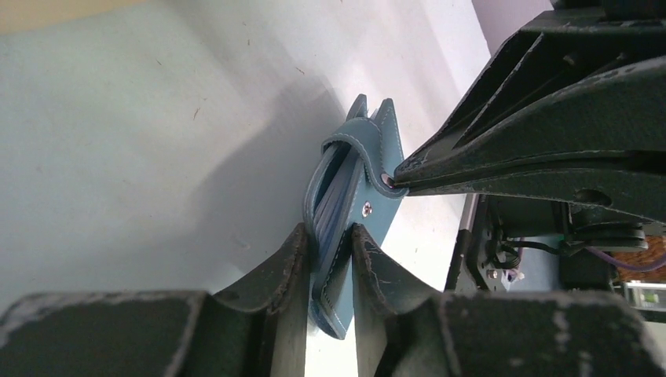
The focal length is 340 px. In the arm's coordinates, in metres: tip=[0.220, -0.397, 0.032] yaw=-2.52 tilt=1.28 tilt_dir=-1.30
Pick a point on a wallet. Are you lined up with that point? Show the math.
Wallet: pixel (353, 195)
Going straight down, the gripper lands at: (331, 229)
Gap right in the picture ≈ -0.008 m (as if seen from straight overhead; perspective puts the point's pixel right of the landing spot)
Gap up in the picture ≈ 0.011 m
Picture right, in the arm's axes = (cos(yaw), sin(yaw)) = (cos(-2.52), sin(-2.52)) = (-0.813, -0.582)
Picture up, in the arm's axes = (-sin(yaw), cos(yaw)) = (0.582, -0.813)
Move = gap right · picture right + gap up · picture up = -0.008 · (-0.813, -0.582) + 0.011 · (0.582, -0.813) = (0.013, -0.004) m
Goal = tip + move = (0.220, -0.397) + (0.013, -0.004) = (0.233, -0.401) m
Distance to move = √(0.013² + (-0.004)²) = 0.014 m
Lined up (within 0.02 m)? 0.014 < 0.02, so yes
